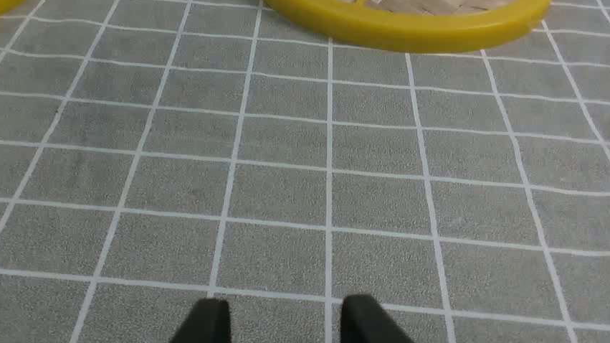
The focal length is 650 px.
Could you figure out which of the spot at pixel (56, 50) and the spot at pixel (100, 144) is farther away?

spot at pixel (56, 50)

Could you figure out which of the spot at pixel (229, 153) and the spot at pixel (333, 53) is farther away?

spot at pixel (333, 53)

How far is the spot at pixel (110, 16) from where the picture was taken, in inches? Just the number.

16.7

